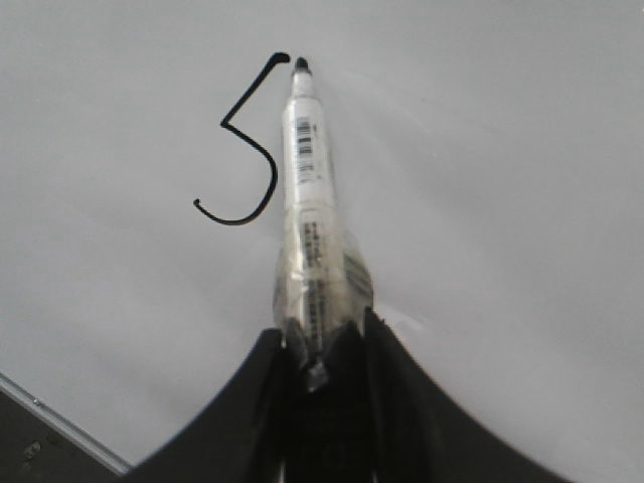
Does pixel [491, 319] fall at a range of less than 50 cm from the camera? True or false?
True.
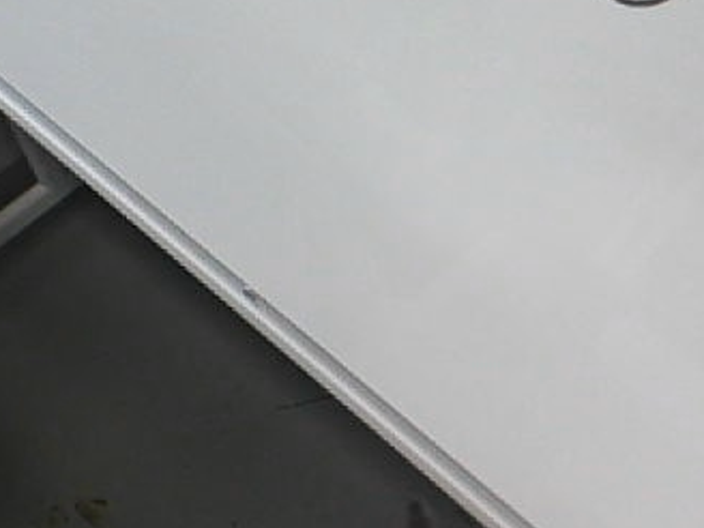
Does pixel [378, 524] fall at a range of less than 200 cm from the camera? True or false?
True.
